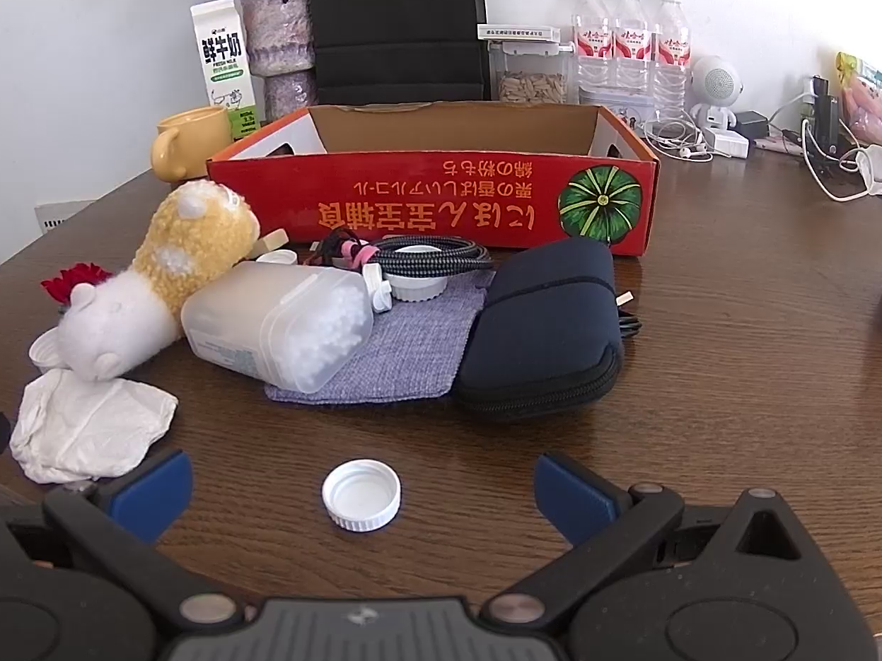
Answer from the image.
right or left: where does the small white cap at <361, 491> have to go to get to the red box at <498, 175>?
Right.

Considering only the image's vertical axis, to reach the plush toy, which way does the small white cap at <361, 491> need to move?
Up.

Would the plush toy need to be nudged right or left to be horizontally centred in the image?
Right.

Which way, closer to the camera or farther from it, must the red box at <498, 175> be carried to arrive at the dark pouch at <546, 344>?
Closer.

Hey, quick question: would the small white cap at <361, 491> be too wide for the gripper if the fingers open to 7 centimetres? (yes/no)
No.

